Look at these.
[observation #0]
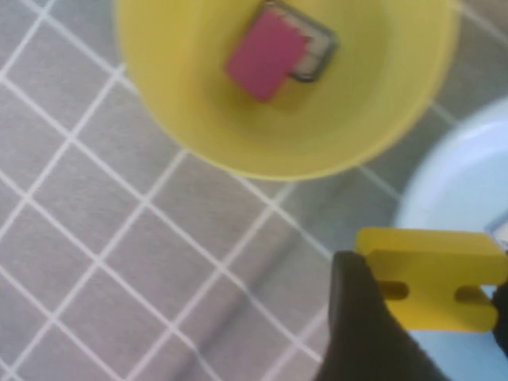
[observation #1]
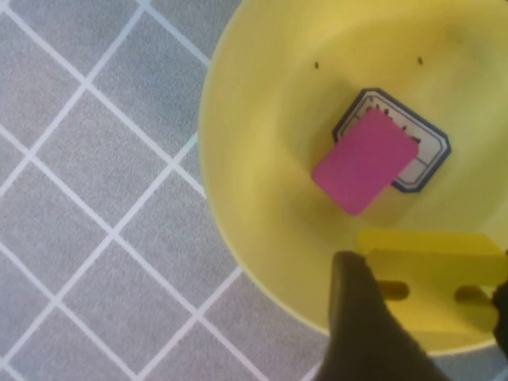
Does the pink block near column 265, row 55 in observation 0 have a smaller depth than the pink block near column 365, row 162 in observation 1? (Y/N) N
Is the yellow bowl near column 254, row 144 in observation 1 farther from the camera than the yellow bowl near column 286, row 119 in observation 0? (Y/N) N
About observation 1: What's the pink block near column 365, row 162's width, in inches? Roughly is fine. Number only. 1
